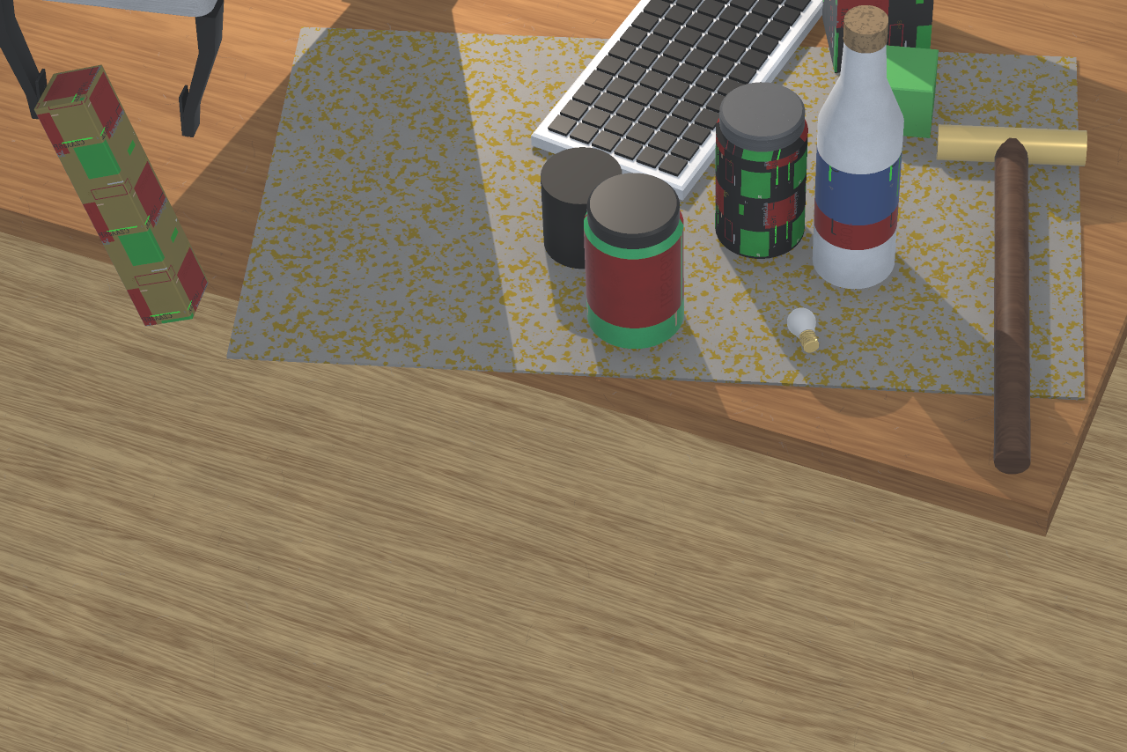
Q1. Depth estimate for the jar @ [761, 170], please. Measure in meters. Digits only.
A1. 2.20

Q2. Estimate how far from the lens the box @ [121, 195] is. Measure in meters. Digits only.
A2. 2.09

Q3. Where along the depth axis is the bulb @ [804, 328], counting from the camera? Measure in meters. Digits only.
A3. 2.21

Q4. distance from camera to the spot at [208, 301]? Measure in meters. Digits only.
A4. 3.18

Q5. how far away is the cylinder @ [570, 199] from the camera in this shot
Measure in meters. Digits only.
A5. 2.23

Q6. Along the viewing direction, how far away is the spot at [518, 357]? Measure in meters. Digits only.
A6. 2.22

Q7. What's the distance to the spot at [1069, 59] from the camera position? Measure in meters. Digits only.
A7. 2.41

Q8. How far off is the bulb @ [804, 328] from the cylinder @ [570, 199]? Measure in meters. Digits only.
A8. 0.19

